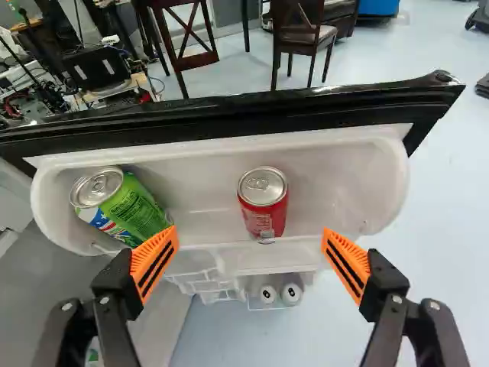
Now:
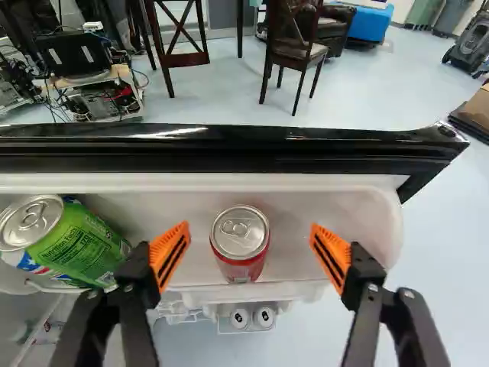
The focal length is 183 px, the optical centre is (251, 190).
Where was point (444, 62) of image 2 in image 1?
[467, 27]
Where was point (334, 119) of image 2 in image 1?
hidden
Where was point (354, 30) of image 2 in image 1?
[364, 6]
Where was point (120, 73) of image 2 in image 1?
[138, 82]
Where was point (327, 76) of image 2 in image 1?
[339, 57]
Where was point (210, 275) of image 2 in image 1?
[238, 233]
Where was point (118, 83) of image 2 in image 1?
[137, 91]
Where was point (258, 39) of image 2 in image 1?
[264, 30]
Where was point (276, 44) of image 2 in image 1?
[283, 32]
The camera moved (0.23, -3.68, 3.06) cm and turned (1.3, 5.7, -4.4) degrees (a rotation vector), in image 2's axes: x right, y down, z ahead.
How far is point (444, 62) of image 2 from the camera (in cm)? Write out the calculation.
Same point in image 1: (467, 27)
Lens distortion: too large to triangulate
Depth ≈ 296.1 cm
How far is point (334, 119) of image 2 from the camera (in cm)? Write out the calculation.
Same point in image 1: hidden, so can't triangulate
Depth ≈ 167.4 cm
